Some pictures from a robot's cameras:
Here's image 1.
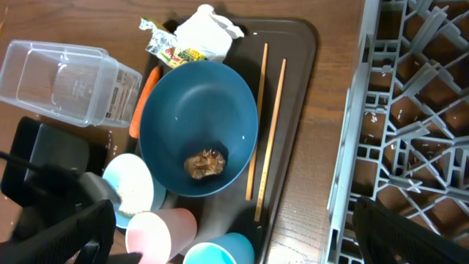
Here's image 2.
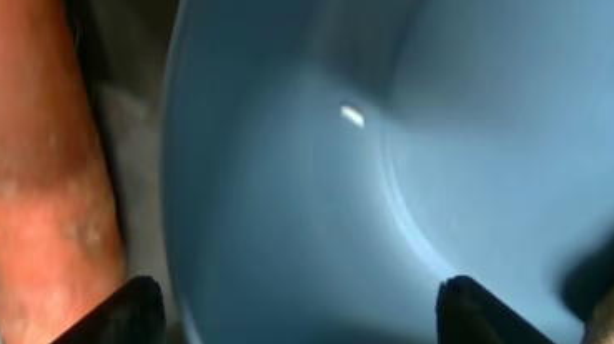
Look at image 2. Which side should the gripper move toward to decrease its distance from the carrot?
Left
